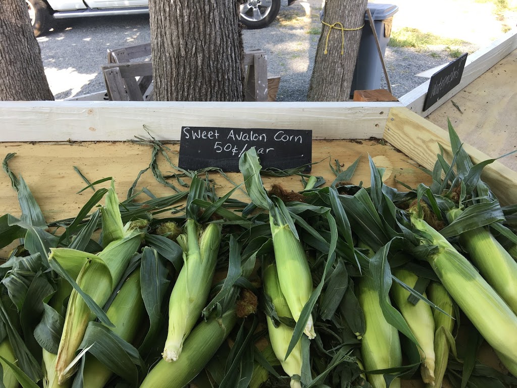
I'd like the distance from the camera to the green corn husk seen at 191,284. Give it in millimetres. Number only. 661
I want to know how far the green corn husk seen at 191,284 is from the ear of corn seen at 94,287. Give it in millimetres. Number only. 138
What's the range from the camera to the ear of corn seen at 94,287? Give it in millimetres. Number only. 642
